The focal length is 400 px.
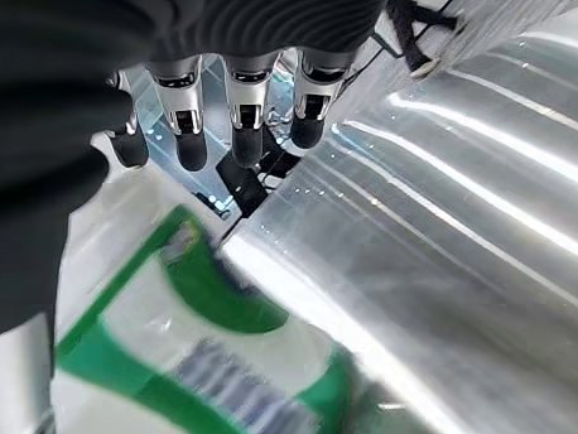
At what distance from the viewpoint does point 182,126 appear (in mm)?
163

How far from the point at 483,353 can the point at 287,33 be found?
0.10 meters

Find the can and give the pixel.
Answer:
(226, 371)

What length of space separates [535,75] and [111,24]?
0.24 metres

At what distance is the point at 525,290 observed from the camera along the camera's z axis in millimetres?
167

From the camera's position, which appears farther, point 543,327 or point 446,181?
point 446,181

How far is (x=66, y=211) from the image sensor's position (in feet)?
0.17

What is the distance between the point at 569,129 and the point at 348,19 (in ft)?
0.55

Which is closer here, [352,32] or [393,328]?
[352,32]

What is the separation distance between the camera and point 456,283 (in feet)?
0.60

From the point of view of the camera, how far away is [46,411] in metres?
0.06

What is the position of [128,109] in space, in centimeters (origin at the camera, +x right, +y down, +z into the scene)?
(-2.5, -1.7, 5.9)

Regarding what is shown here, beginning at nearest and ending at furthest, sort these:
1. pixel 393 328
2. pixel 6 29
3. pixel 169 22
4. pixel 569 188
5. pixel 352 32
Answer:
pixel 6 29, pixel 169 22, pixel 352 32, pixel 393 328, pixel 569 188

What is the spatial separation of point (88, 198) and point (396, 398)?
0.09m

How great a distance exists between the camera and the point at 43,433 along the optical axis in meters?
0.06

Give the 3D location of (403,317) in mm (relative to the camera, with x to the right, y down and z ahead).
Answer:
(35, 31, 129)

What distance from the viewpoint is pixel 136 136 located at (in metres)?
0.16

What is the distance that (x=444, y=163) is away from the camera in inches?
8.85
